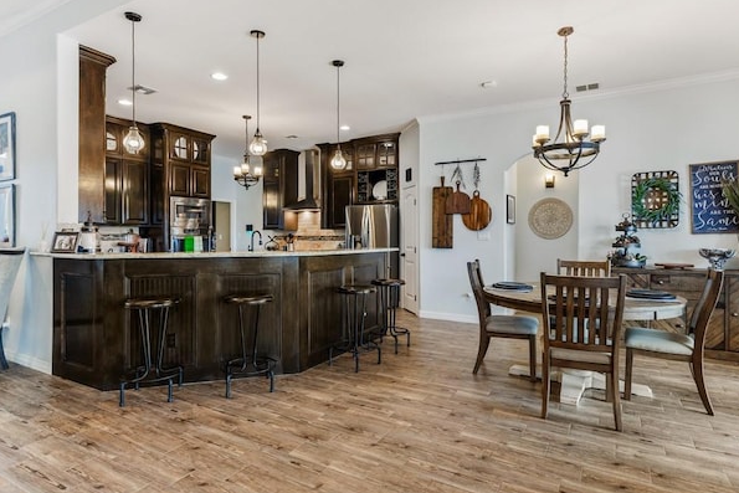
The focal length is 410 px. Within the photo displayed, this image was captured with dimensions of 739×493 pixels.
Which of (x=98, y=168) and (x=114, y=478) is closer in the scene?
(x=114, y=478)

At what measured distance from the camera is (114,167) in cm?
616

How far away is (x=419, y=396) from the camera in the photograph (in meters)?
3.03

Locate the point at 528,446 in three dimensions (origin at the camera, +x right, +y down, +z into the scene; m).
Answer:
(0.90, 1.13, 2.30)

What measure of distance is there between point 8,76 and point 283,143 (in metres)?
4.22

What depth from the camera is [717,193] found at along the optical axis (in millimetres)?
4268

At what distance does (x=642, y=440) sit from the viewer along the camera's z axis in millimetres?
2368

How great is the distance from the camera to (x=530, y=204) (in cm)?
725

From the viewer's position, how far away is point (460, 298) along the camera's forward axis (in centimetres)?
574

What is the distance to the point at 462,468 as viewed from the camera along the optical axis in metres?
2.08

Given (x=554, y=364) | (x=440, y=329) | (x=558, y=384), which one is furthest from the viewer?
(x=440, y=329)

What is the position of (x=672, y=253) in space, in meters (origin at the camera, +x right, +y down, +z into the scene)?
(3.39, 0.08, 4.50)

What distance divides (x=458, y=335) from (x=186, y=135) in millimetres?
5304

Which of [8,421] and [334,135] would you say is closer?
[8,421]

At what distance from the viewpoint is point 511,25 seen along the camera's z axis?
10.8 ft

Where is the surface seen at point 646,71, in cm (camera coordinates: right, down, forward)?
(289, -183, 418)

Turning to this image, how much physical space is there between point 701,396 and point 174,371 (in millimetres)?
3798

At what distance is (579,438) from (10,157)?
17.0ft

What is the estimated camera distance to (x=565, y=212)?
6.94 meters

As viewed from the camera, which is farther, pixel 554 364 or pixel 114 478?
pixel 554 364

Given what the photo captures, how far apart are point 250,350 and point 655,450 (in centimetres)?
287

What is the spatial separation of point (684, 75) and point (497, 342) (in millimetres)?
3507

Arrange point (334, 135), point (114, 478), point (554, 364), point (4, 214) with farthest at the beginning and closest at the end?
1. point (334, 135)
2. point (4, 214)
3. point (554, 364)
4. point (114, 478)
